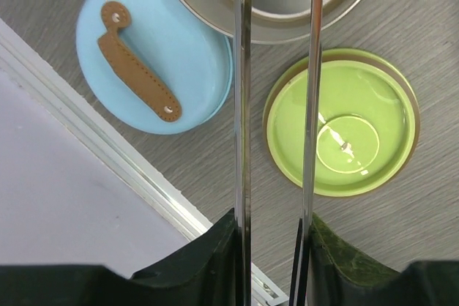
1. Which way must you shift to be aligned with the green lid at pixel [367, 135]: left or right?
right
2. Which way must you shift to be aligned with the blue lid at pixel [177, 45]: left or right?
left
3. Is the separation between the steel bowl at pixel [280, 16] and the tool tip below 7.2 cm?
no
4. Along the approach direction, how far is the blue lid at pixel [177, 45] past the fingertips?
12 cm
